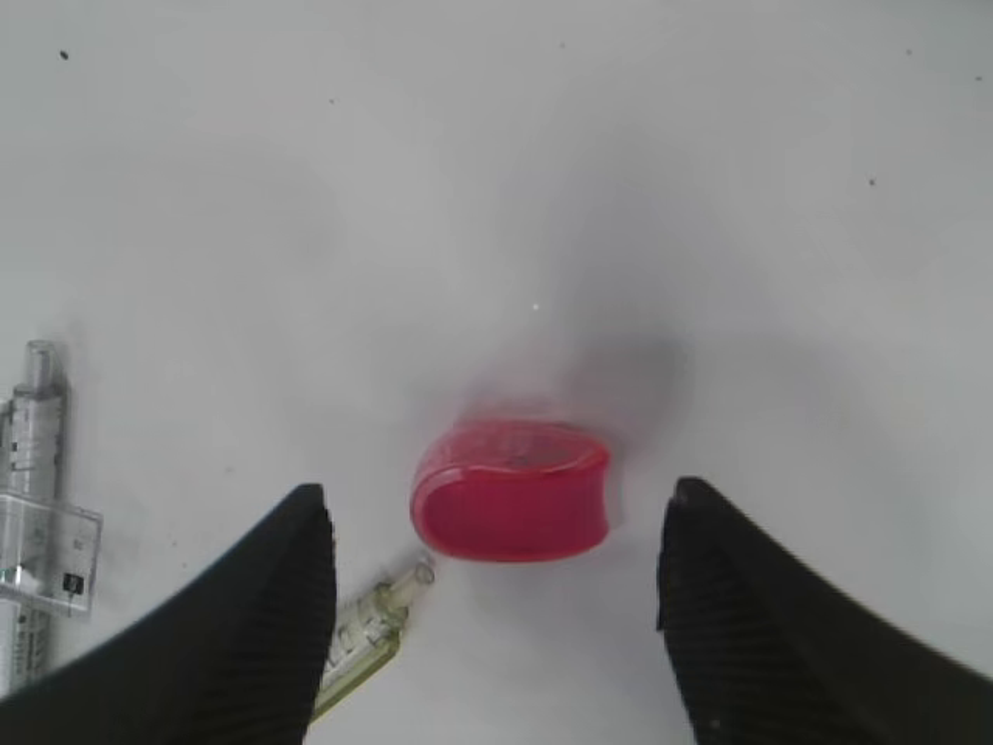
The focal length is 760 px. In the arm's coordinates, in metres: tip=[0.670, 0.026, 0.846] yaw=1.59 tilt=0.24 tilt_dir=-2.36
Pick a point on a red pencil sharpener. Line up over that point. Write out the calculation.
Red pencil sharpener: at (512, 494)
Going straight down, the gripper lands at: (528, 392)
Offset right in the picture ≈ 0.001 m
Offset up in the picture ≈ -0.009 m
Picture right, in the arm's axes = (cos(yaw), sin(yaw)) = (cos(1.59), sin(1.59)) = (-0.019, 1.000)
Picture up, in the arm's axes = (-sin(yaw), cos(yaw)) = (-1.000, -0.019)
Move = offset right · picture right + offset up · picture up = 0.001 · (-0.019, 1.000) + (-0.009) · (-1.000, -0.019) = (0.009, 0.001) m
New position = tip + move = (0.670, 0.026) + (0.009, 0.001) = (0.679, 0.027) m
Distance to move = √(0.009² + 0.001²) = 0.009 m
Lined up before moving (within 0.02 m)? 0.009 < 0.02, so yes
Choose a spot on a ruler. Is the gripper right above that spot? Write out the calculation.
Ruler: at (41, 551)
Going straight down, the gripper lands at: (528, 392)
Offset right in the picture ≈ -0.118 m
Offset up in the picture ≈ -0.042 m
Picture right, in the arm's axes = (cos(yaw), sin(yaw)) = (cos(1.59), sin(1.59)) = (-0.019, 1.000)
Picture up, in the arm's axes = (-sin(yaw), cos(yaw)) = (-1.000, -0.019)
Move = offset right · picture right + offset up · picture up = -0.118 · (-0.019, 1.000) + (-0.042) · (-1.000, -0.019) = (0.044, -0.117) m
New position = tip + move = (0.670, 0.026) + (0.044, -0.117) = (0.714, -0.091) m
Distance to move = √(0.044² + (-0.117)²) = 0.125 m
Lined up (within 0.02 m)? 0.125 ≥ 0.02, so no
